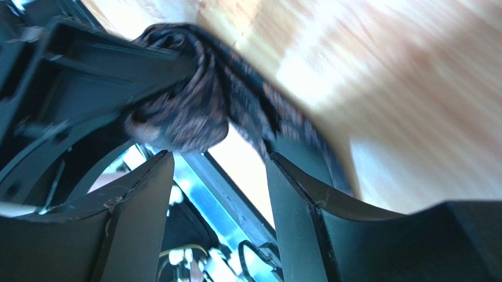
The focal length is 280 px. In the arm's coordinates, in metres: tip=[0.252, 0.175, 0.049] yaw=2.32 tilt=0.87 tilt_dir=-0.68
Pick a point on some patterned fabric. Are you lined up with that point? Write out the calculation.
Patterned fabric: pixel (179, 122)
Where the gripper would land if it went straight down: (261, 123)
Offset right in the picture ≈ -0.025 m
Offset up in the picture ≈ 0.008 m
Picture right, in the arm's axes = (cos(yaw), sin(yaw)) = (cos(2.32), sin(2.32)) = (-0.681, 0.732)
Picture up, in the arm's axes = (-sin(yaw), cos(yaw)) = (-0.732, -0.681)
Move = offset right × picture right + offset up × picture up = -0.025 × (-0.681, 0.732) + 0.008 × (-0.732, -0.681) = (0.011, -0.024) m
Target = tip + move = (0.252, 0.175) + (0.011, -0.024) = (0.263, 0.151) m
Distance to move = √(0.011² + (-0.024)²) = 0.026 m
Lined up (within 0.02 m)? 0.026 ≥ 0.02, so no
